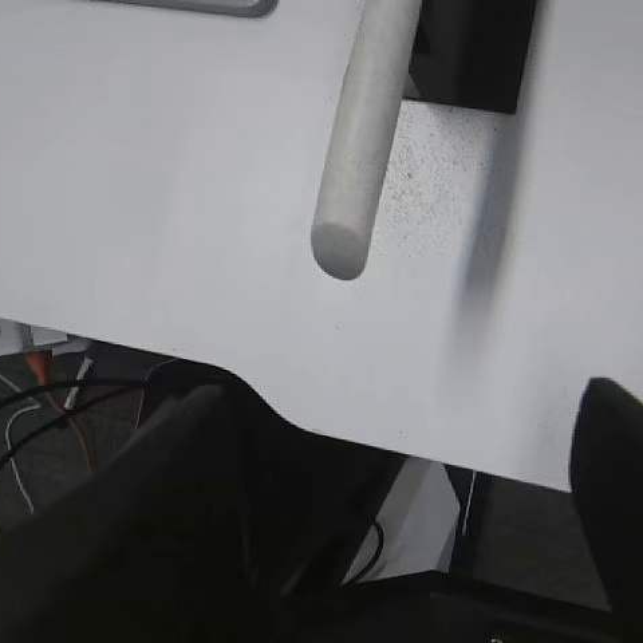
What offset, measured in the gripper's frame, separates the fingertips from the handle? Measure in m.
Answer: Left by 0.01 meters, up by 0.05 meters, forward by 0.11 meters
